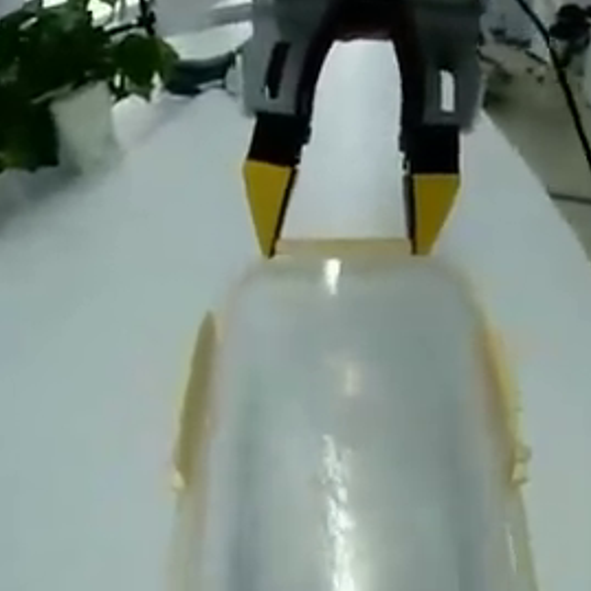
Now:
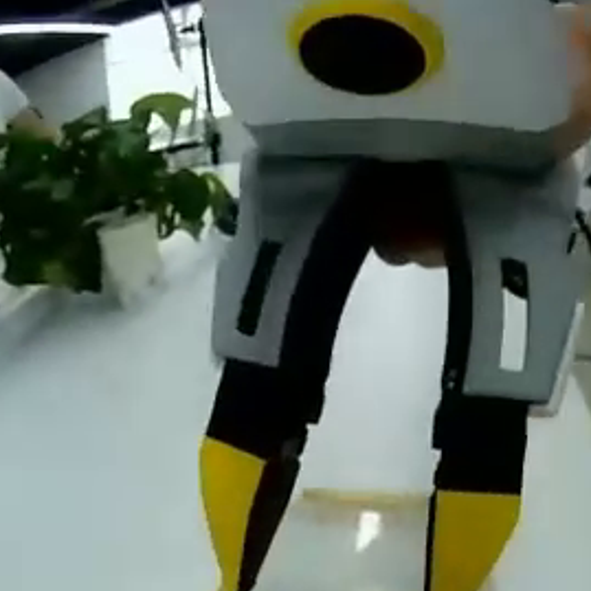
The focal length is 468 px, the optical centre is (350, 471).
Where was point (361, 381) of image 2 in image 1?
[333, 193]
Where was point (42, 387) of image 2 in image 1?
[12, 260]
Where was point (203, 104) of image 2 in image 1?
out of view
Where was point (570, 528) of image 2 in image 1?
[554, 307]
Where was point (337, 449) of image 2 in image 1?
hidden
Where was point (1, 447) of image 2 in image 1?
out of view
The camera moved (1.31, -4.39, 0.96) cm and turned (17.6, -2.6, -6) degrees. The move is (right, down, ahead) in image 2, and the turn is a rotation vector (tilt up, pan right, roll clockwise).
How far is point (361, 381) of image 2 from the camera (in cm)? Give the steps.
In image 1: (333, 193)
Lens distortion: too large to triangulate
Estimated depth ≈ 39.7 cm
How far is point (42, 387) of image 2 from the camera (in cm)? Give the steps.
In image 1: (12, 260)
Lens distortion: too large to triangulate
Estimated depth ≈ 40.7 cm
